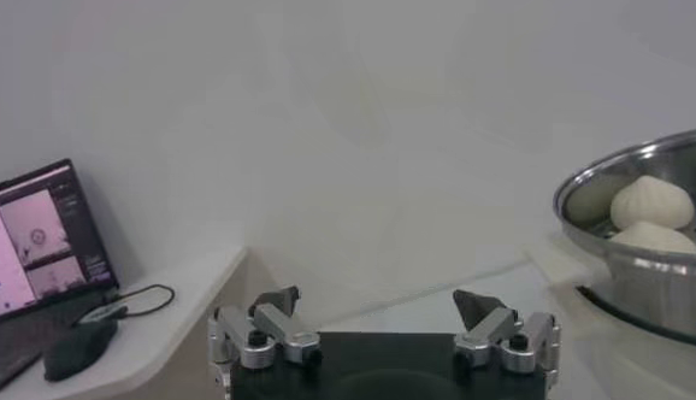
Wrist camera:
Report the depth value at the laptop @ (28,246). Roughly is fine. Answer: Its depth is about 0.76 m.
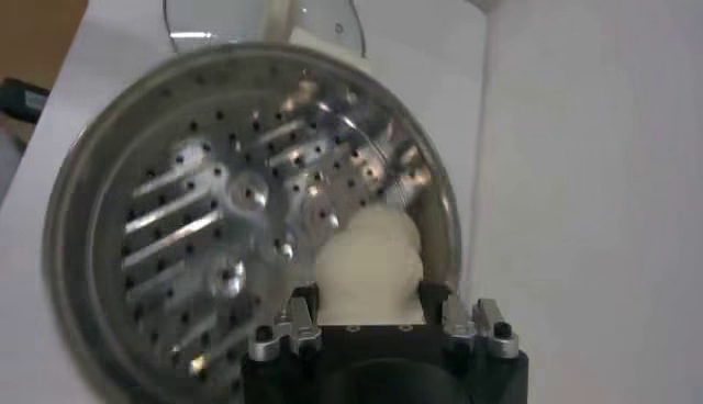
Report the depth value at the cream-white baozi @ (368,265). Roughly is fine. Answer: Its depth is about 0.22 m.
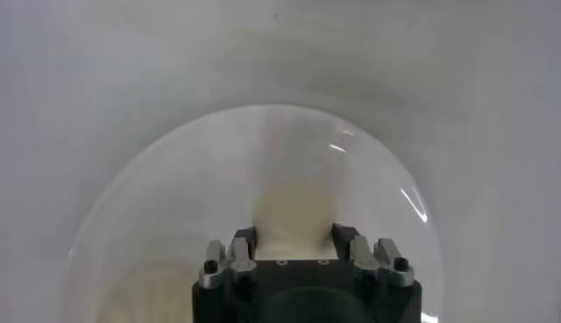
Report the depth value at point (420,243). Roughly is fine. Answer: Its depth is about 0.27 m.
